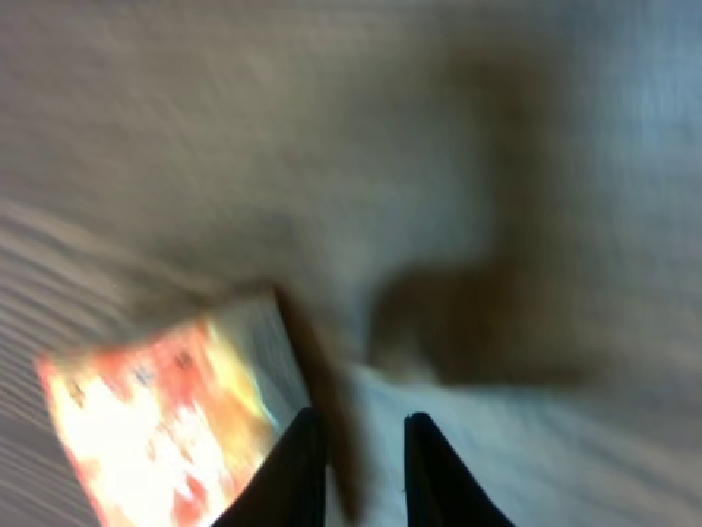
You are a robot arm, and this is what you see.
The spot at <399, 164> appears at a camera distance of 96 mm.
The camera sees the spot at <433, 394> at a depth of 107 mm.
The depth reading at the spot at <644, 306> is 88 mm.
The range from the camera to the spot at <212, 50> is 104 mm.
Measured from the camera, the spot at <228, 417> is 103 mm away.
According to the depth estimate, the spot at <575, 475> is 100 mm from the camera.
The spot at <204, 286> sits 120 mm from the camera.
